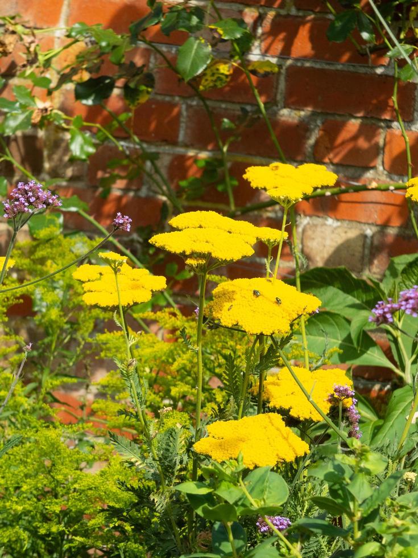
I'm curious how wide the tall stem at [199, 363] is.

Something like 0.005m.

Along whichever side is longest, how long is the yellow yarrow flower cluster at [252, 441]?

I'd put the yellow yarrow flower cluster at [252, 441] at 0.106m.

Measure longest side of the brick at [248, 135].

close to 0.199m

